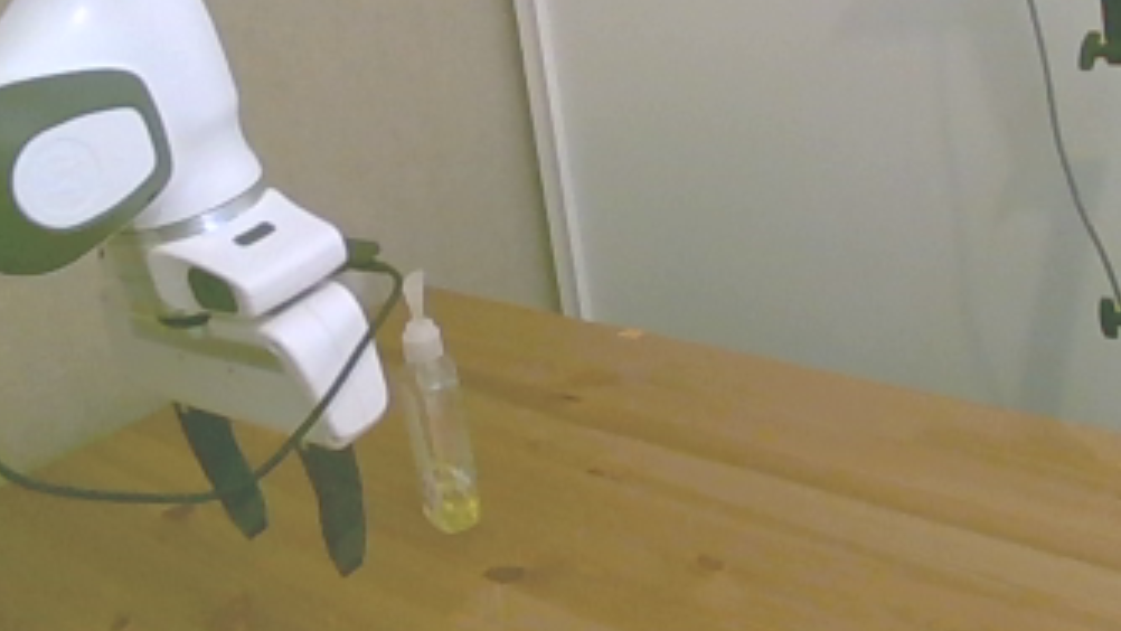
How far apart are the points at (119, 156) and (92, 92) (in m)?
0.031
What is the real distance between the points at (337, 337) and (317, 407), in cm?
3.8
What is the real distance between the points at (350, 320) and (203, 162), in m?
0.107
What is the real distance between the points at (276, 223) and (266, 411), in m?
0.102
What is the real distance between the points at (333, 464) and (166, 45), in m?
0.237
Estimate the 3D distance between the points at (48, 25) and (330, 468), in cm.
26.9
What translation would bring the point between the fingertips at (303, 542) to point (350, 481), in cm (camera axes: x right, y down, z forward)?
3.6, -4.6, -4.5
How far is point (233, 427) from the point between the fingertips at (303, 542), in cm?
7.7
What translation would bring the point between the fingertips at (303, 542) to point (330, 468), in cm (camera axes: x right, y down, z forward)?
2.8, -5.7, -6.0
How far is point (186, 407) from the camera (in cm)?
76.1
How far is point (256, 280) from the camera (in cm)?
63.1
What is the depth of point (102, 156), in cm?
58.9
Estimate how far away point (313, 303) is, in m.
0.652
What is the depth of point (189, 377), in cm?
72.9
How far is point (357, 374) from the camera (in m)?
0.661
